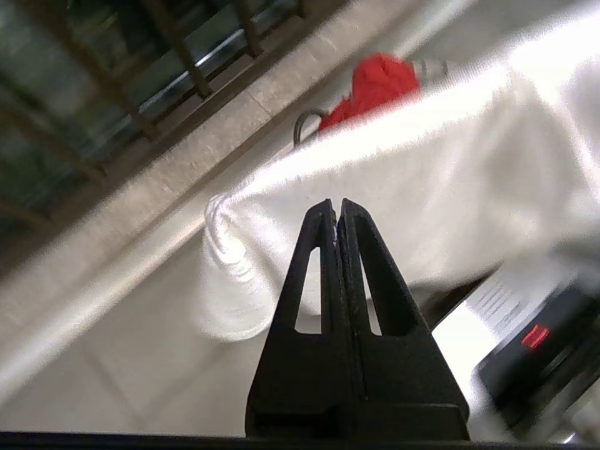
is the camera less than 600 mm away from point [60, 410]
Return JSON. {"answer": false}
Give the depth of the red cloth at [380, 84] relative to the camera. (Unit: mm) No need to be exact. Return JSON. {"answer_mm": 706}
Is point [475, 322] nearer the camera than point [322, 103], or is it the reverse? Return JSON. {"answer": "point [475, 322]"}
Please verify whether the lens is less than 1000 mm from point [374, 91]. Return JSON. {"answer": true}
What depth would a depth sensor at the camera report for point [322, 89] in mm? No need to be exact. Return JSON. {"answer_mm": 863}
